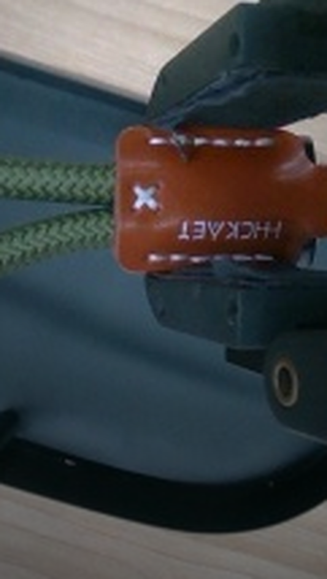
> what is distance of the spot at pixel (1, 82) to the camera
238 mm.
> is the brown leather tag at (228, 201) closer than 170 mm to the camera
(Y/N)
Y.
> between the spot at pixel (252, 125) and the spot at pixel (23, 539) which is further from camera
The spot at pixel (23, 539).
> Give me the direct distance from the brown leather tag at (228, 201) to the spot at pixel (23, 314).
170 mm.
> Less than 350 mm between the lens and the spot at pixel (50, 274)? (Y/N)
Y.
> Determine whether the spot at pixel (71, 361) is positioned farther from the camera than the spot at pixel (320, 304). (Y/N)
Y.
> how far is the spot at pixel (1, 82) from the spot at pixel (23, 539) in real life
195 mm.
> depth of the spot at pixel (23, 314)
253 mm.
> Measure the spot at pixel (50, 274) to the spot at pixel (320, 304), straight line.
182 mm.
